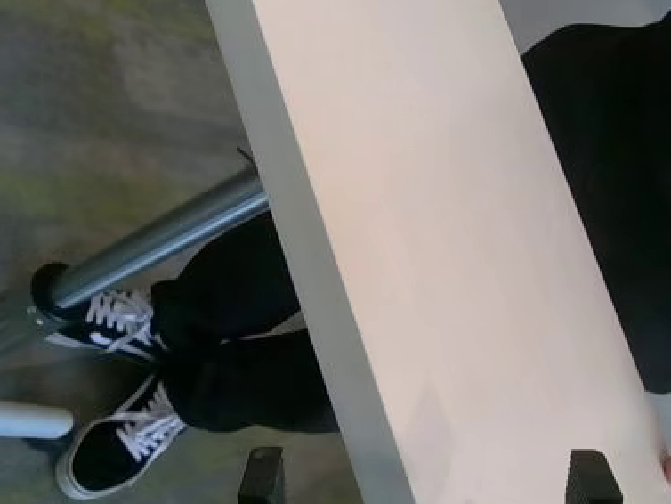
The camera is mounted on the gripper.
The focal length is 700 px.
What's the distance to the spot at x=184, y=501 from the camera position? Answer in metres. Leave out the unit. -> 1.108
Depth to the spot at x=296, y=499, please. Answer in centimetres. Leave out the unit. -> 131.2
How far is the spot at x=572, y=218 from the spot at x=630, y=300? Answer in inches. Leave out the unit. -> 6.8
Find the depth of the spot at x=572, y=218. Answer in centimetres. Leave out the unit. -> 50.8
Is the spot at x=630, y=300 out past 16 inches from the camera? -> Yes.
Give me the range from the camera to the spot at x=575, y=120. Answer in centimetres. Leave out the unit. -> 67.0
